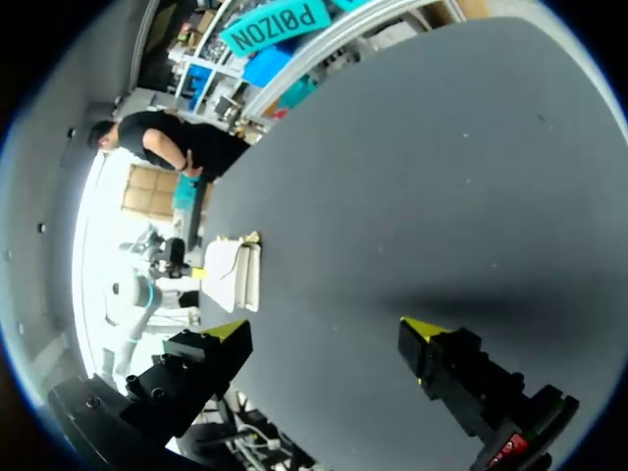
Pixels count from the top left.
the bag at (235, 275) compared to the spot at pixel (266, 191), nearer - the bag at (235, 275)
